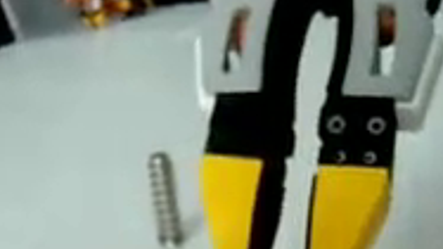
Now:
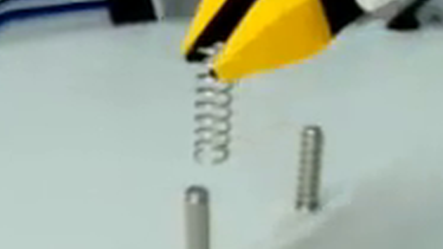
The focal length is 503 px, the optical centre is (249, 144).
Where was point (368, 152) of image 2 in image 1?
hidden
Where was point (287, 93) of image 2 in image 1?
[147, 102]
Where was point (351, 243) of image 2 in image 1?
out of view
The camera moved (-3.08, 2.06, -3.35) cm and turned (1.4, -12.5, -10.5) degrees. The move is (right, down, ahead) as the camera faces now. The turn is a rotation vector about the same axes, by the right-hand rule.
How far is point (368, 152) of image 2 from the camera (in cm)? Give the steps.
In image 1: hidden, so can't triangulate
Depth by eye ≈ 44.5 cm
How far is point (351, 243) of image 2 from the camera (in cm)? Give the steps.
In image 1: out of view, so can't triangulate
Depth by eye ≈ 30.0 cm
